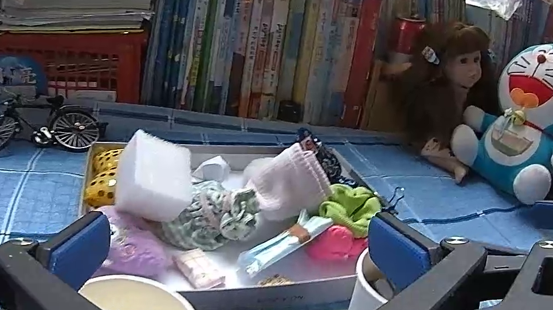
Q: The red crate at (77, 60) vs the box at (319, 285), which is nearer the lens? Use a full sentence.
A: Of the two, the red crate at (77, 60) and the box at (319, 285), the one nearest the camera is the box.
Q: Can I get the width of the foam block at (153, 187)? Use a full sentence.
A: The real-world width of the foam block at (153, 187) is close to 6.8 centimeters.
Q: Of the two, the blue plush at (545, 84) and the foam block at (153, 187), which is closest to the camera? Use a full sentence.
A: Out of the blue plush at (545, 84) and the foam block at (153, 187), closest to the camera is the foam block.
